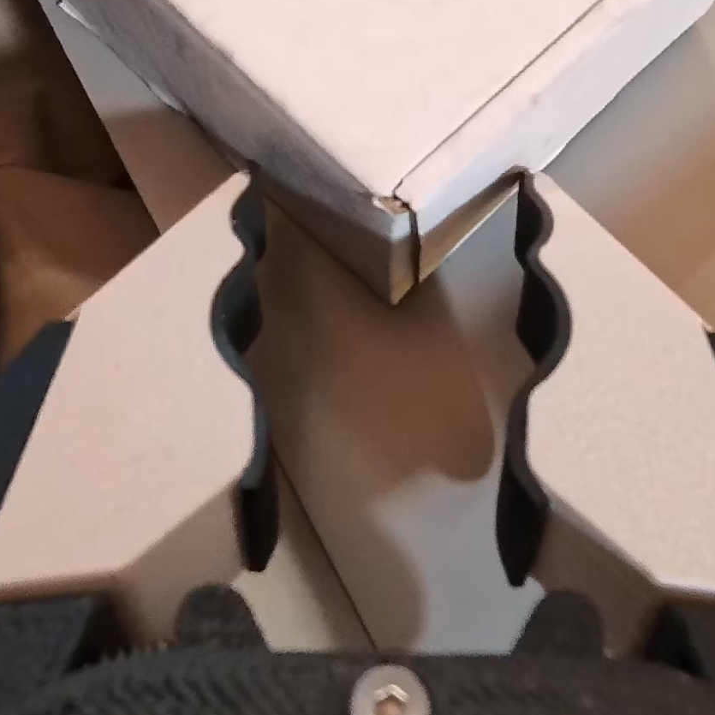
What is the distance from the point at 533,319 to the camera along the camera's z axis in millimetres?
107

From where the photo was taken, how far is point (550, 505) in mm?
73

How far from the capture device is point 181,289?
0.099 m

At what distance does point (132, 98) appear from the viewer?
0.172 metres

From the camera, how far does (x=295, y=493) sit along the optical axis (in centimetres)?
15.9
